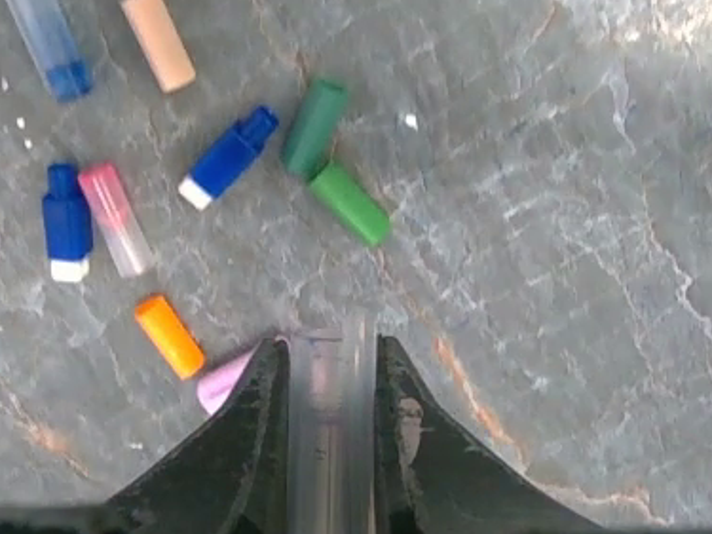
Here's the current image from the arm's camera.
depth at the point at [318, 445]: 0.121 metres
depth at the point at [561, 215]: 0.271 metres
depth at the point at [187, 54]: 0.259 metres
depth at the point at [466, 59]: 0.252 metres
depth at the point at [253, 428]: 0.100 metres
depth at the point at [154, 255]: 0.292 metres
